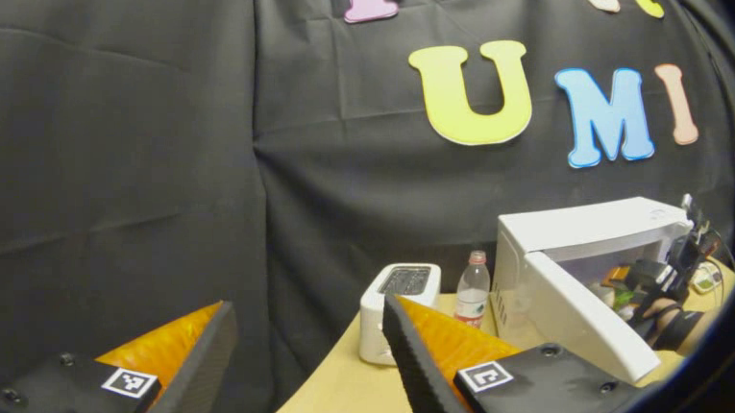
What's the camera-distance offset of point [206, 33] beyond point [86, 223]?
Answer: 27.9 cm
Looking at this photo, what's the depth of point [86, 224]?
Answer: 38.3 cm
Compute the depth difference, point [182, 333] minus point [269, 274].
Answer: -86.3 cm
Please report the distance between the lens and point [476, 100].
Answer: 77.5 cm
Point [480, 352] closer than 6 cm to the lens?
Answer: No
